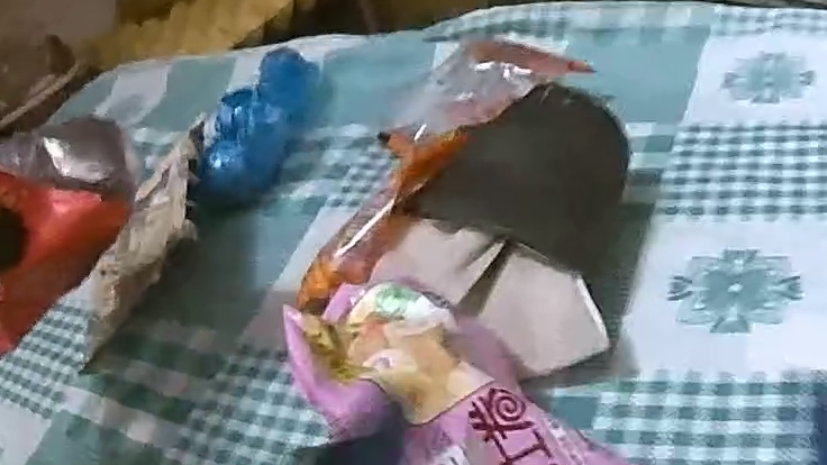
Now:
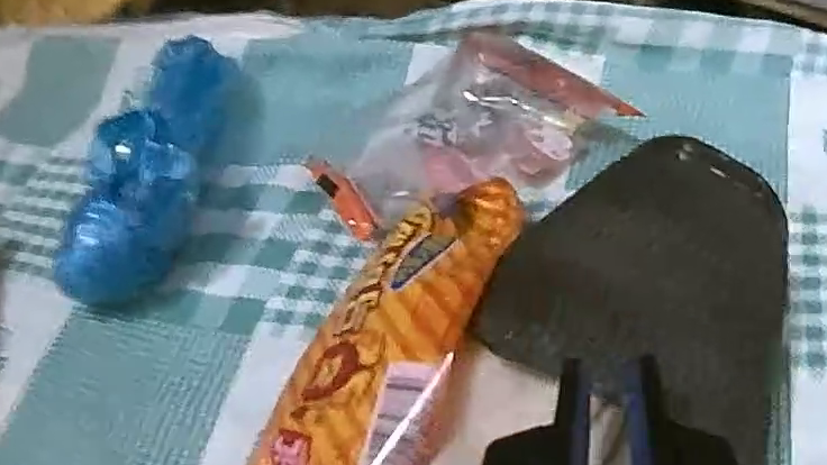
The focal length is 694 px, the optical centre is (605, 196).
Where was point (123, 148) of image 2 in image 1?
[237, 110]
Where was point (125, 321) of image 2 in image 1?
[242, 214]
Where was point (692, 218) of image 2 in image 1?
[555, 105]
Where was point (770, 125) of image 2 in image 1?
[682, 73]
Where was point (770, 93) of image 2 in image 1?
[687, 52]
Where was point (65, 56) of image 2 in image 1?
[194, 74]
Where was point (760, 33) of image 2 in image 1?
[683, 11]
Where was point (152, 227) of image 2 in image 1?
[258, 152]
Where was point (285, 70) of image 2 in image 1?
[350, 67]
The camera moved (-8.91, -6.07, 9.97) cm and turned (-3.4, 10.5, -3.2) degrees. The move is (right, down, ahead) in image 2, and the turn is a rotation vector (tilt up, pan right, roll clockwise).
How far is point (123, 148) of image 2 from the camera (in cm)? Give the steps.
Match in image 1: (237, 110)
Lens distortion: too large to triangulate
Estimated depth: about 17.8 cm
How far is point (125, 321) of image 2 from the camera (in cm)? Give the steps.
Match in image 1: (242, 214)
Lens distortion: too large to triangulate
Estimated depth: about 18.7 cm
